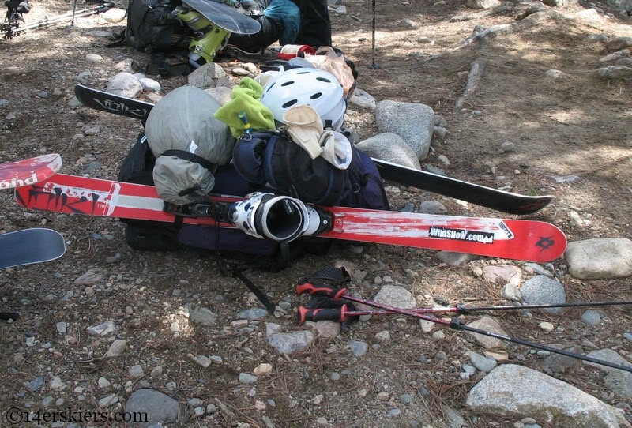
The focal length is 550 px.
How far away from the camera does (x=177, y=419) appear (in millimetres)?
2113

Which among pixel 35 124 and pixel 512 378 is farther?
pixel 35 124

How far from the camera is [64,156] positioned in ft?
12.9

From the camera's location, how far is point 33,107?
4.53 metres

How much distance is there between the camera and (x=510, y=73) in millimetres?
5672

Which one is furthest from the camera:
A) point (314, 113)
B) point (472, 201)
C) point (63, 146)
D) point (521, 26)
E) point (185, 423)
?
point (521, 26)

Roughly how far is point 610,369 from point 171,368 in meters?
1.91

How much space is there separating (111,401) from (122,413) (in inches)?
3.1

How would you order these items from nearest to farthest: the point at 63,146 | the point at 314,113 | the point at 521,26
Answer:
the point at 314,113, the point at 63,146, the point at 521,26

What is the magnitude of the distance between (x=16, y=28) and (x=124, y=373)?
5196mm

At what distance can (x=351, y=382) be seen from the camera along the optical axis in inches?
92.7

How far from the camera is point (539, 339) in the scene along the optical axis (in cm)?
262

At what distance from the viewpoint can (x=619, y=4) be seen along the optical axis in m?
8.05

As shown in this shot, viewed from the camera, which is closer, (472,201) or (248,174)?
(248,174)

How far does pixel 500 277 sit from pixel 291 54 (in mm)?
2490

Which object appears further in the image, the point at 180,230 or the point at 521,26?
the point at 521,26

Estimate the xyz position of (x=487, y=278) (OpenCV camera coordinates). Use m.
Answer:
(0.94, 0.35, 3.02)

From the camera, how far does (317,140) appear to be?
267cm

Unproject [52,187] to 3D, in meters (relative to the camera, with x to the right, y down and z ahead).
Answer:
(-1.46, -0.15, 3.04)

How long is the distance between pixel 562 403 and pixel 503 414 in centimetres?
23

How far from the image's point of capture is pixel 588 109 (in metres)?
4.86

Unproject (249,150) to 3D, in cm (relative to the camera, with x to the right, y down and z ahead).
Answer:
(-33, -31, 270)

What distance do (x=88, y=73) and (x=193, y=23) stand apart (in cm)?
109
